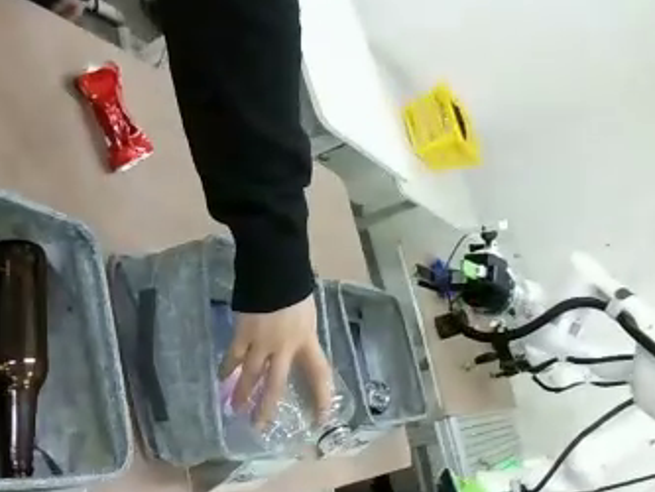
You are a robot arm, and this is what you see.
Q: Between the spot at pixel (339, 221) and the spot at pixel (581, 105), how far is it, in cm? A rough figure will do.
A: Close to 268 centimetres.
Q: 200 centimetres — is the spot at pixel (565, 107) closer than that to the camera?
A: No
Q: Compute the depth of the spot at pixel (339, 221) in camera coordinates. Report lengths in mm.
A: Maybe 1375 millimetres.
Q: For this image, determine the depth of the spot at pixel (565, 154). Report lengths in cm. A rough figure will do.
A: Looks like 370 centimetres.
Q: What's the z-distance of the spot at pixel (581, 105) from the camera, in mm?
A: It's about 3589 millimetres away.
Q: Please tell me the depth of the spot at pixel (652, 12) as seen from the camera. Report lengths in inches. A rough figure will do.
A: That's 108 inches.
